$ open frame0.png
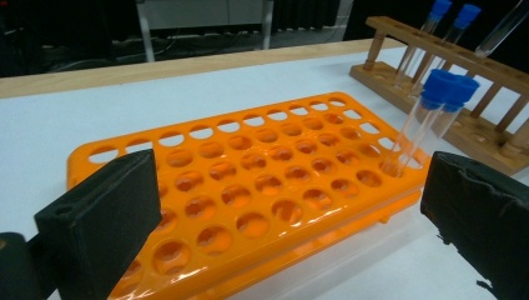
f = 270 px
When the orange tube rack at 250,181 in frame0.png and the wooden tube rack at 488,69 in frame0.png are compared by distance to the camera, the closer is the orange tube rack.
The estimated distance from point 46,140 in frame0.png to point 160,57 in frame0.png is 170.4 cm.
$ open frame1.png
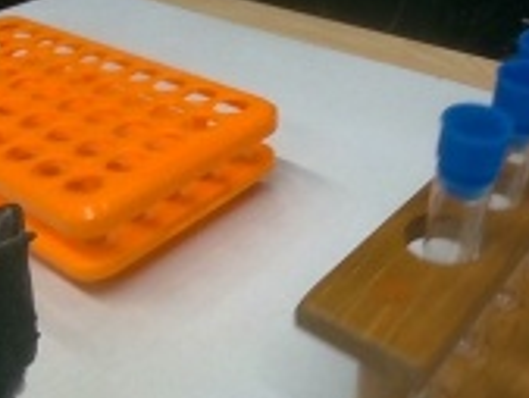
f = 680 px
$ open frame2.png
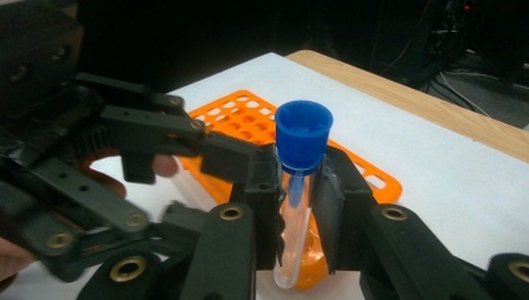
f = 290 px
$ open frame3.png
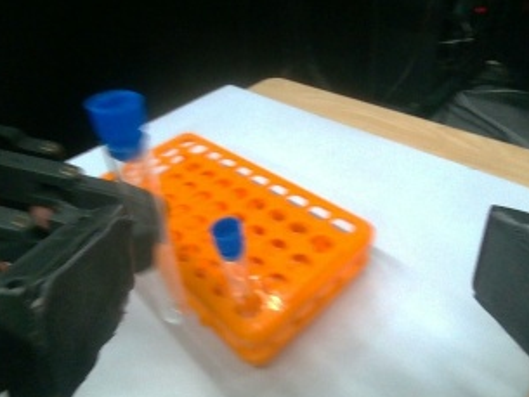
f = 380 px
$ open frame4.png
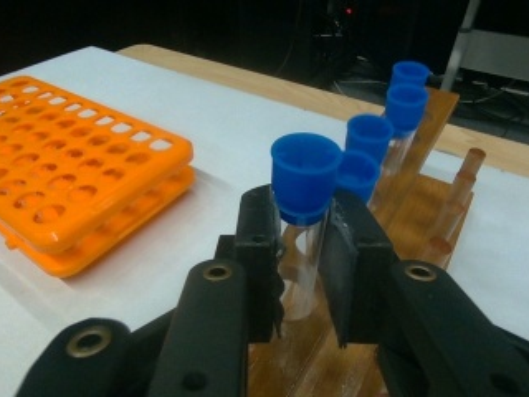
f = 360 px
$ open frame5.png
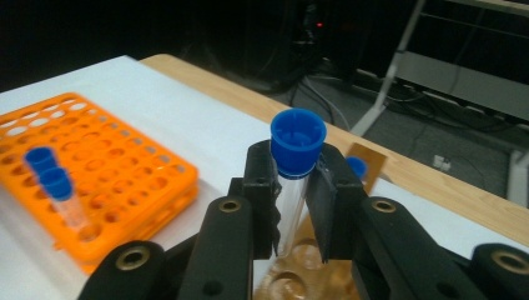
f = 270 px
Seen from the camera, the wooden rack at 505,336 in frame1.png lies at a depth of 24.5 cm.
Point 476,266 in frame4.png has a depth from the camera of 23.6 cm.
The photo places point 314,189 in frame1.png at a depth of 36.0 cm.
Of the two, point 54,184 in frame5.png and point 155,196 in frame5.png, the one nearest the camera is point 54,184 in frame5.png.
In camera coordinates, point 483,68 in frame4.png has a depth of 143.3 cm.
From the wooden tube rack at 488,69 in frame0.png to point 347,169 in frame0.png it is 20.0 cm.
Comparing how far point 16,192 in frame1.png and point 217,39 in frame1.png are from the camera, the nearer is point 16,192 in frame1.png.
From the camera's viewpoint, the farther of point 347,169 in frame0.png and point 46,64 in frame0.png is point 46,64 in frame0.png.
